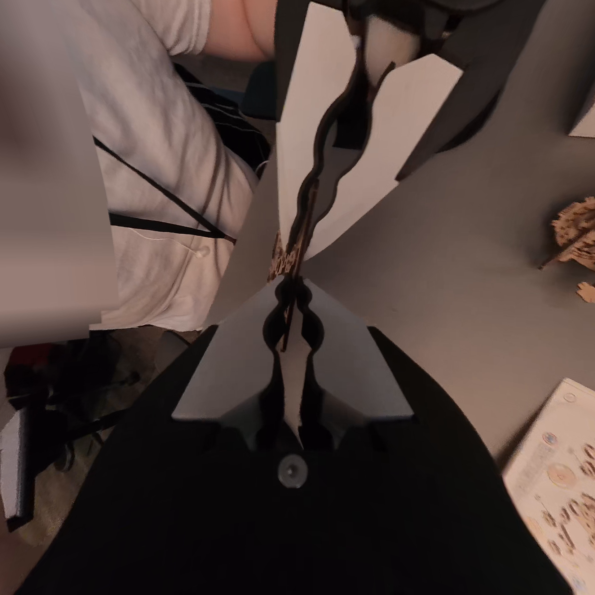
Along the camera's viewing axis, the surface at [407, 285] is 235 mm out.
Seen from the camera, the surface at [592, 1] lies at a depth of 189 mm.
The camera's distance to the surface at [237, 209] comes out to 377 mm.
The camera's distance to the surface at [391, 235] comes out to 243 mm.
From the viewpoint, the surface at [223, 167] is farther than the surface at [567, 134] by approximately 171 mm.
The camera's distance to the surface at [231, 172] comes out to 381 mm.
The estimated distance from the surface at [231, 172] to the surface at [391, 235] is 270 mm.
